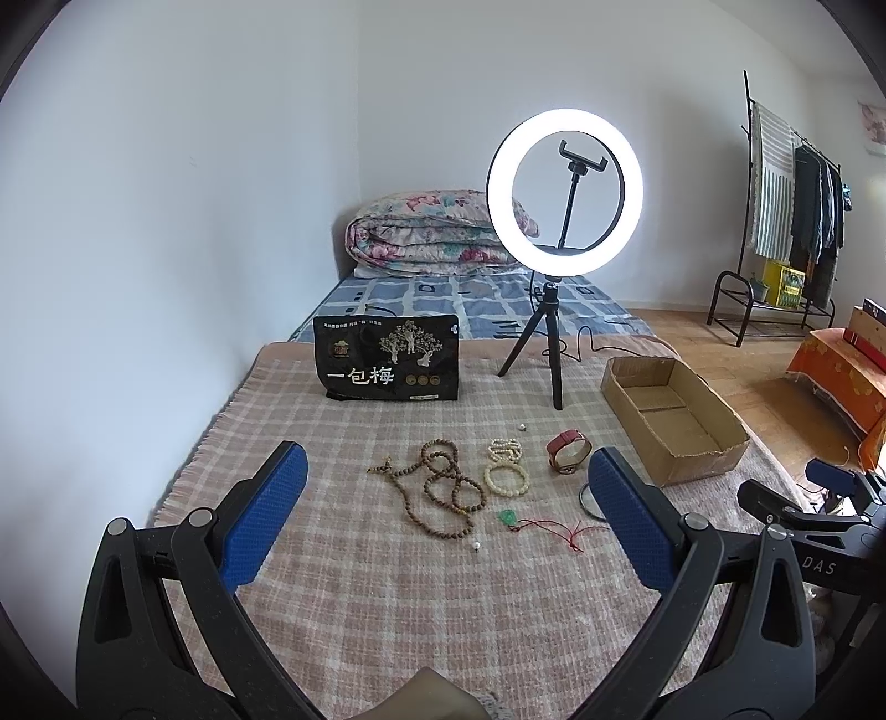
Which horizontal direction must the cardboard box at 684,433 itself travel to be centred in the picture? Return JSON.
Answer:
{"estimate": "left"}
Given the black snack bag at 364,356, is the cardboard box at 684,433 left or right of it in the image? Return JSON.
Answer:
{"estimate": "right"}
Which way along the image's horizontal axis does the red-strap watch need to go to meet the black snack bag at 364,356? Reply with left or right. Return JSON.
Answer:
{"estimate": "left"}
